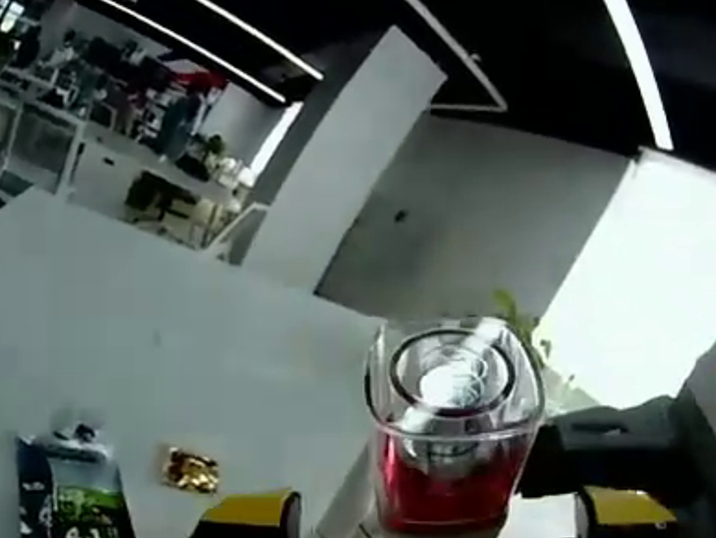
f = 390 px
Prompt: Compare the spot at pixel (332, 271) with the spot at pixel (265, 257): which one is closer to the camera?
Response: The spot at pixel (265, 257)

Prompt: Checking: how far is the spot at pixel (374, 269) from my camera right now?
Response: Approximately 3.78 m

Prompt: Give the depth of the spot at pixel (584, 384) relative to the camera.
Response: Approximately 2.15 m

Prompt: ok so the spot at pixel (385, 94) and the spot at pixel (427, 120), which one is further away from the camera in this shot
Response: The spot at pixel (427, 120)

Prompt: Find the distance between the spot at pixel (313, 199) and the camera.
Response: Approximately 3.10 m

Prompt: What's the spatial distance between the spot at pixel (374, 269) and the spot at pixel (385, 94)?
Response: Approximately 1.64 m

